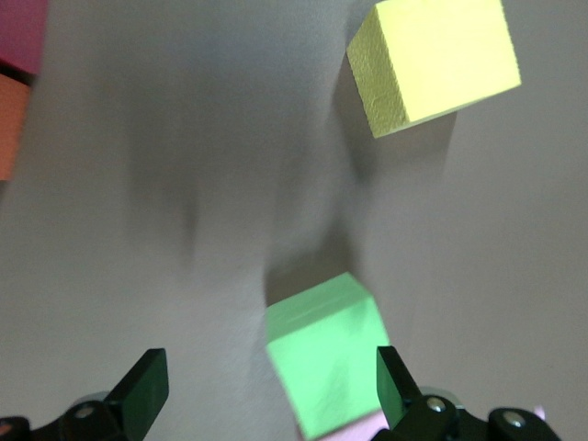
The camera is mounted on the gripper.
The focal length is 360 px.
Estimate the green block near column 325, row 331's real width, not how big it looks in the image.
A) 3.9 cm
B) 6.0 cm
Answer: B
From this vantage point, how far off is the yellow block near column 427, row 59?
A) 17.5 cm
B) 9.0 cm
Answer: A
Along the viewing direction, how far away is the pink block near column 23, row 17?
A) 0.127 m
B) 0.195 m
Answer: B
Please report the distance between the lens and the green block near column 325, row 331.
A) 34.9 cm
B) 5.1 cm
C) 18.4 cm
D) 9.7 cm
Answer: C
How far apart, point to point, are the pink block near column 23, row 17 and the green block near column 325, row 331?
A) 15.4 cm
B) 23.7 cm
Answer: B
